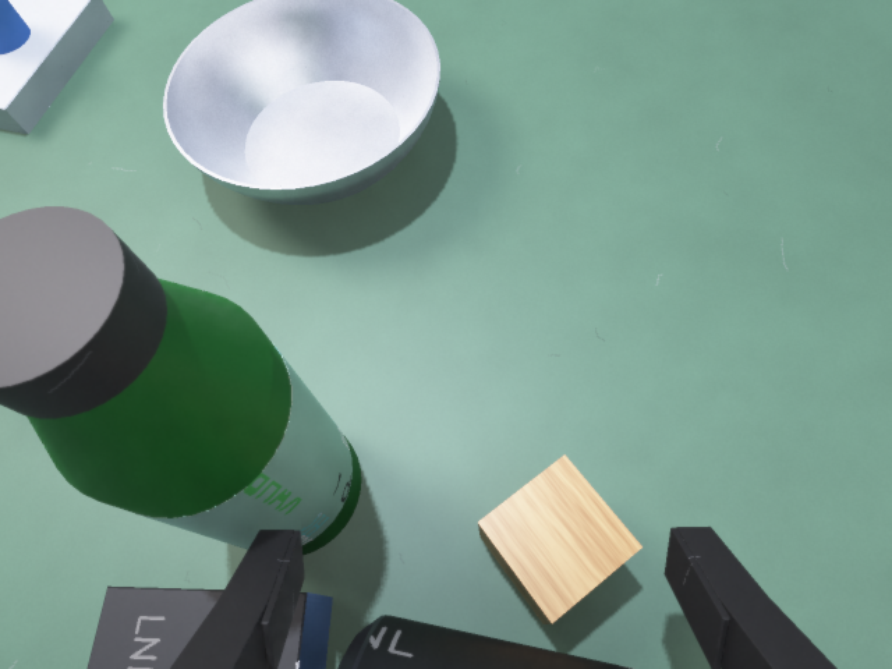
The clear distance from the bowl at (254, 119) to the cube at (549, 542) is 12.1 cm.
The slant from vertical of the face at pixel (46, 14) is 90 deg.
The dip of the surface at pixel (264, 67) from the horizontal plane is 53 deg.
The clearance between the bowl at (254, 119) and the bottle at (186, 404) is 7.3 cm.
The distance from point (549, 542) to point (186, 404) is 10.2 cm.
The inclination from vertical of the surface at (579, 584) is 90 deg.
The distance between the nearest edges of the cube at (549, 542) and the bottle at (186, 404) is 4.2 cm.
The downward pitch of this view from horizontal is 64 deg.
